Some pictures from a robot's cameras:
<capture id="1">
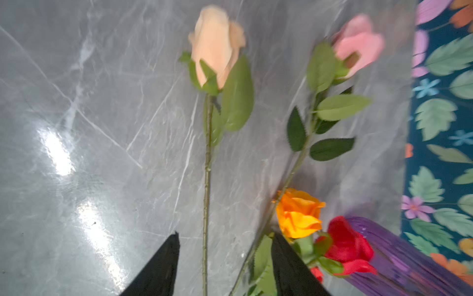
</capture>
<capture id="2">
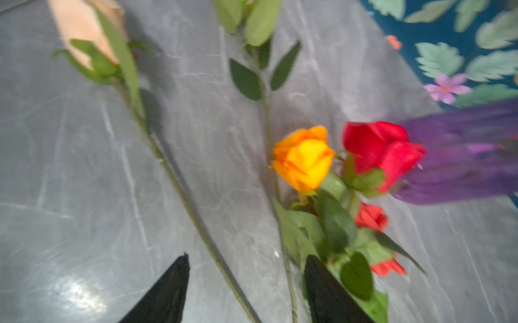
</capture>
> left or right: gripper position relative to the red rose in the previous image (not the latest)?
left
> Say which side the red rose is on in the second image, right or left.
right
